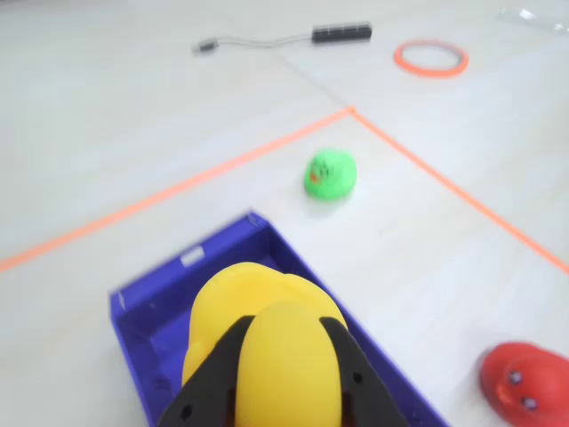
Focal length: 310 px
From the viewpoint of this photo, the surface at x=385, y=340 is 23.1cm away.
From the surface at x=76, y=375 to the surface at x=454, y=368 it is 27.0cm.
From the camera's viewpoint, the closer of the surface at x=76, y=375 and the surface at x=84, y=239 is the surface at x=76, y=375.
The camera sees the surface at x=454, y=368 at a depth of 21.5cm.
